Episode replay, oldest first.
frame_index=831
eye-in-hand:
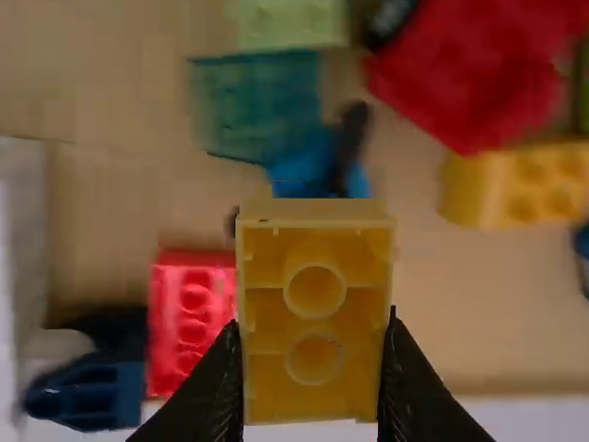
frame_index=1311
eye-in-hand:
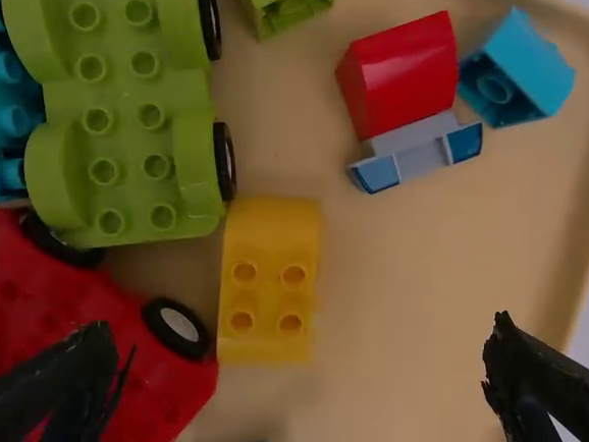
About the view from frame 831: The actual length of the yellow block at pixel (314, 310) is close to 4.8 cm.
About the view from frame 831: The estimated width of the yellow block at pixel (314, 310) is 3.2 cm.
